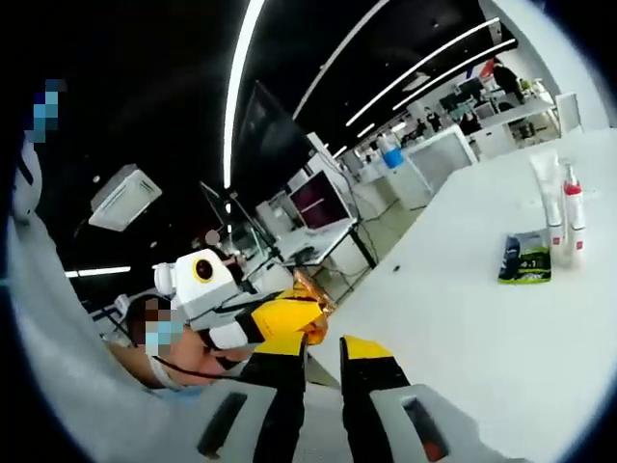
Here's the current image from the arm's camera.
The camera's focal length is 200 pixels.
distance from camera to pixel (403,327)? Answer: About 35.2 cm from the camera.
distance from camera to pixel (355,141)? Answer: About 550.7 cm from the camera.
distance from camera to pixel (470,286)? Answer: About 30.9 cm from the camera.
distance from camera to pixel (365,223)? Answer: About 400.9 cm from the camera.
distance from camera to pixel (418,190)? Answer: About 264.0 cm from the camera.
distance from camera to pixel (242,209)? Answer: About 150.5 cm from the camera.
